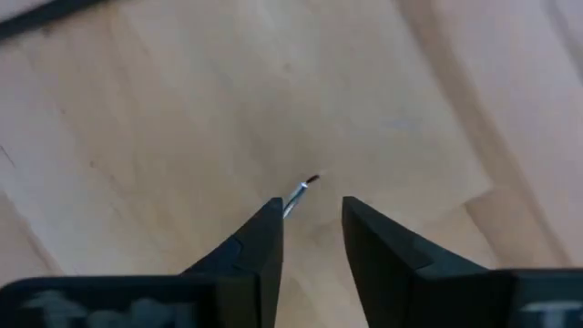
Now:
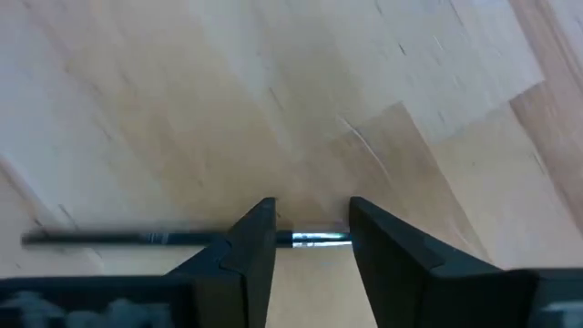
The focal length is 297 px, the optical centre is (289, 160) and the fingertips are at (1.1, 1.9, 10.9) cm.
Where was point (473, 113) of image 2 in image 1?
[432, 213]
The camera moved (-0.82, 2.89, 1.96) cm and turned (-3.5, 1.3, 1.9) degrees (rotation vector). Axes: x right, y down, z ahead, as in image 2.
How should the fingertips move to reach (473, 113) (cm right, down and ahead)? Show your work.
Same point in image 1: (432, 213)
Lens distortion: small
Without the rotation = (432, 213) rotated by (3.5, -1.3, -1.9) degrees = (424, 189)
Shift in y = 189 - 113 = 76 px
Pixels from centre = 189 - 160 = 29 px
Depth = (focal length × move down - pixels from centre × move ahead) / shift = (297 × 2.89 - 29 × 1.96) / 76 = (858.33 - 56.84) / 76 = 801.49 / 76 = 10.5 cm
Right of the camera = (x - centre x) × depth / focal length = (473 - 289) × 10.5 / 297 = 6.5 cm
Down from the camera = (y - centre y) × depth / focal length = (113 - 160) × 10.5 / 297 = -1.7 cm
Offset = (right, down, depth) - fingertips = (6.5, -1.7, 10.5) - (1.1, 1.9, 10.9) = (5.4, -3.6, -0.4) cm
Between the fingers? no
